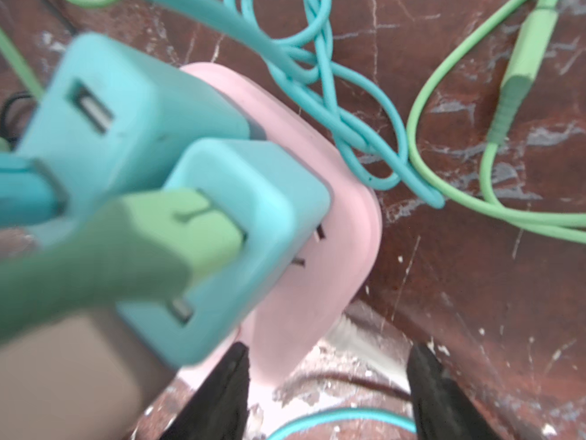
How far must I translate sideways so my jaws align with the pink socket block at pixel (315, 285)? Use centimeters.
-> left: 0.2 centimetres
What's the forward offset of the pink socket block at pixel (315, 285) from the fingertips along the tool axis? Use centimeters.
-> 1.4 centimetres
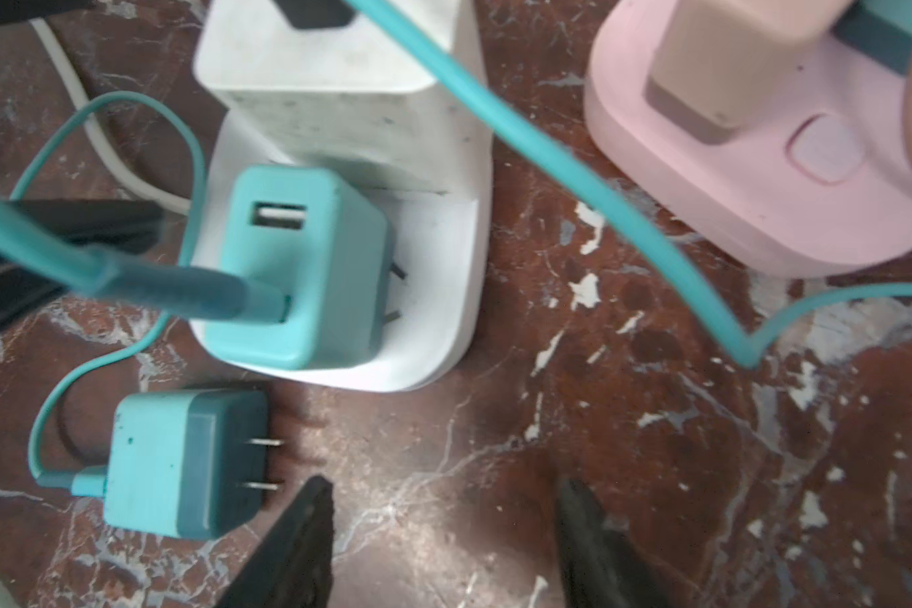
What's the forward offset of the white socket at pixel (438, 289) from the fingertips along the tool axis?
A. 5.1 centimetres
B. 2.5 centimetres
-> A
